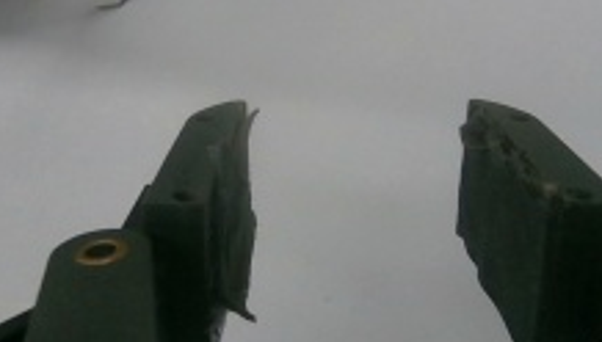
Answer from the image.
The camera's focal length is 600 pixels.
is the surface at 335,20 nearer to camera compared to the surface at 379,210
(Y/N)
N.
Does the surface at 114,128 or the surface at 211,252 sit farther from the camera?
surface at 114,128
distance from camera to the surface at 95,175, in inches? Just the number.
8.7
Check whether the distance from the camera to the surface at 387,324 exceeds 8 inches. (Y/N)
N.
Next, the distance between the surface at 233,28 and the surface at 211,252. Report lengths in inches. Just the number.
8.1
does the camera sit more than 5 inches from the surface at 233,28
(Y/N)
Y.
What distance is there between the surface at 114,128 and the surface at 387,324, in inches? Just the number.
5.4
